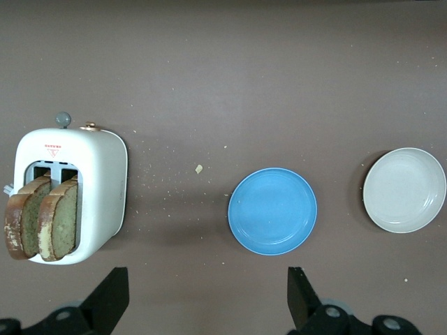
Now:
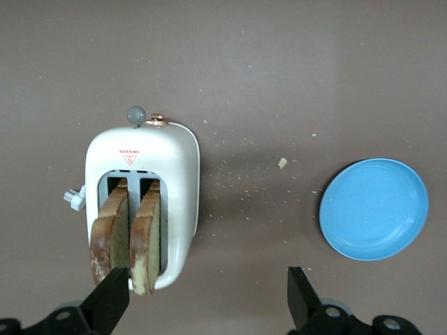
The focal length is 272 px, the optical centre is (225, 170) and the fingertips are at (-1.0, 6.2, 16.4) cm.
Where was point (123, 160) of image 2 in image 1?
[48, 153]
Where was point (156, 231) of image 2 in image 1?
[71, 211]
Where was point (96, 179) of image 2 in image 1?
[24, 167]
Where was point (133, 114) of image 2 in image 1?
[60, 118]
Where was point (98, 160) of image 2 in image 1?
[27, 152]
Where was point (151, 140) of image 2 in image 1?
[72, 138]
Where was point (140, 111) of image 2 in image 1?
[66, 116]
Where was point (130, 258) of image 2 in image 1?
[38, 225]
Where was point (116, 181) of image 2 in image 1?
[44, 172]
